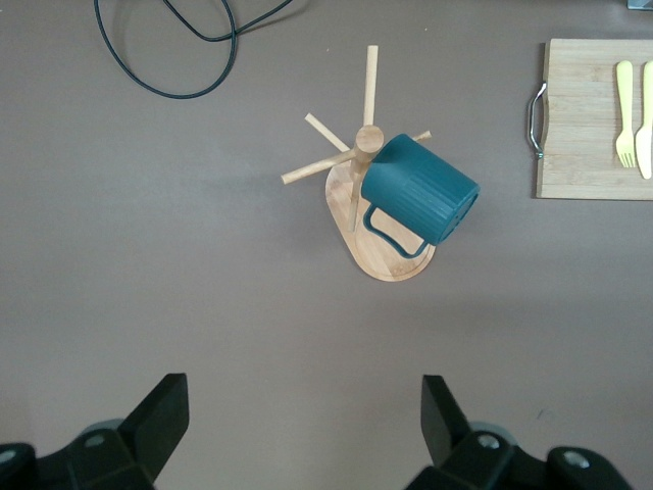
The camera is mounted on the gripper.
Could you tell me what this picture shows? A teal mug hangs on a wooden peg rack on a plain grey surface, with a dark cable, a wooden board holding a pale fork and knife, and two black gripper fingers at the bottom edge.
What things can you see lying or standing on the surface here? Mug, wooden mug rack, cutting board, fork, knife, cable
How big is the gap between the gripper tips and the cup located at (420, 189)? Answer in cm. 26.7 cm
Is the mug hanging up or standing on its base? Hanging on a rack peg
